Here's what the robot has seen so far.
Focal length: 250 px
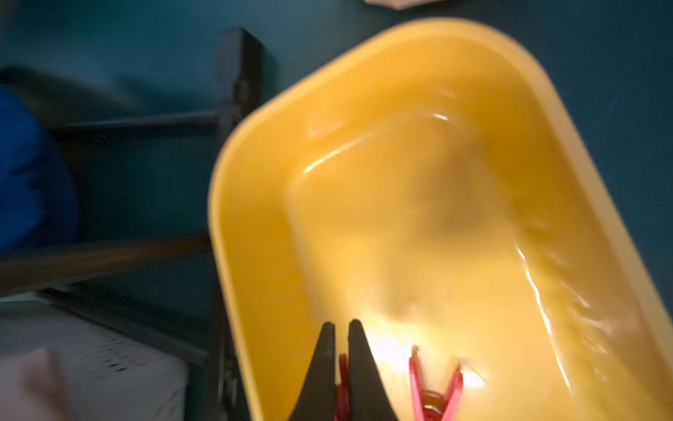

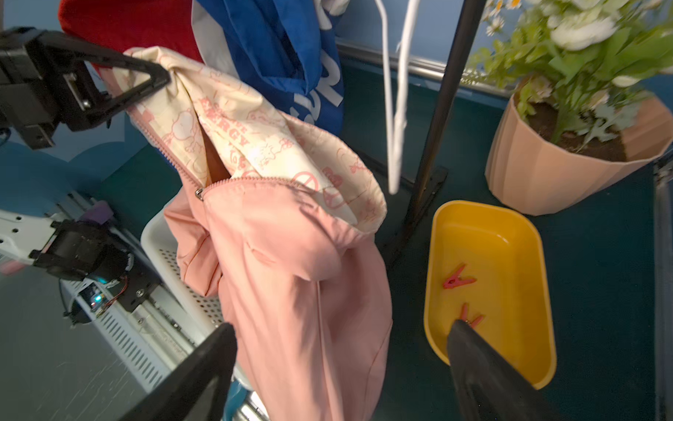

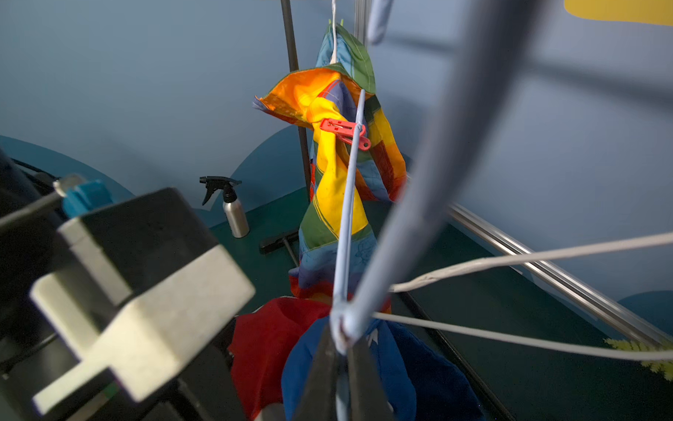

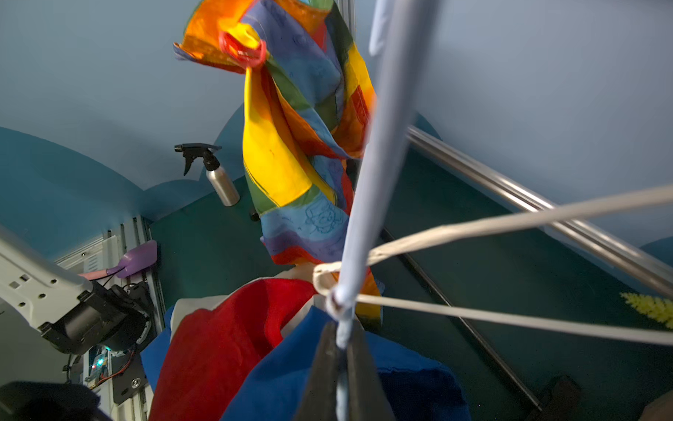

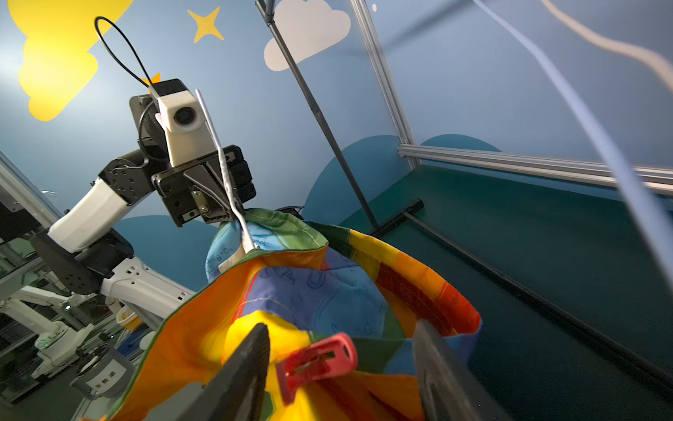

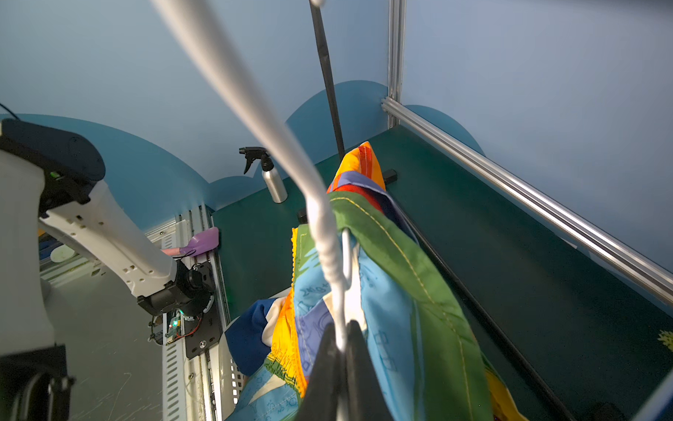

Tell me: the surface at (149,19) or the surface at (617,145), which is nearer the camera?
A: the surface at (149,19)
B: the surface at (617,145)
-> B
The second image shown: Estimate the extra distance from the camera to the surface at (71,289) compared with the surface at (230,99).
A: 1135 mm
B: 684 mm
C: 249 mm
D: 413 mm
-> C
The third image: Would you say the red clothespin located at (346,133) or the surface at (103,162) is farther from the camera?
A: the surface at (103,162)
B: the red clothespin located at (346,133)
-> A
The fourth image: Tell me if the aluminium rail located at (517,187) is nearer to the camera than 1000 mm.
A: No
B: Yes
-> B
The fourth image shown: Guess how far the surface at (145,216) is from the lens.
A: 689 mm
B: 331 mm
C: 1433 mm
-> A
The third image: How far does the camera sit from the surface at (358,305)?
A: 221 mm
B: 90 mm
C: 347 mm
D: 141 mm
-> B
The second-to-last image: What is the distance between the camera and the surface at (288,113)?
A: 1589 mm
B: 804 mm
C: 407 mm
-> B
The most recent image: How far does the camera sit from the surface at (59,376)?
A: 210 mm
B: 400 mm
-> A
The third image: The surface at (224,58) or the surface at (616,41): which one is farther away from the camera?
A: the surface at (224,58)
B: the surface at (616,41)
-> A
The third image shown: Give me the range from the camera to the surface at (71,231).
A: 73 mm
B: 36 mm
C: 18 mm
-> A
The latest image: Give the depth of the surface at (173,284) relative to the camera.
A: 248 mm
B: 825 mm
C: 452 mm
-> C
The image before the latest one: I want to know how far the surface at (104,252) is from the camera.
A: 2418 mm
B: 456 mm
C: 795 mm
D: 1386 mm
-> B
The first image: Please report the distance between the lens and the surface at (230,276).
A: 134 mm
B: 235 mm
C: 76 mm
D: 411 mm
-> A
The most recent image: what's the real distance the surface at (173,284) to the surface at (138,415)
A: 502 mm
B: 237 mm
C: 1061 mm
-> B
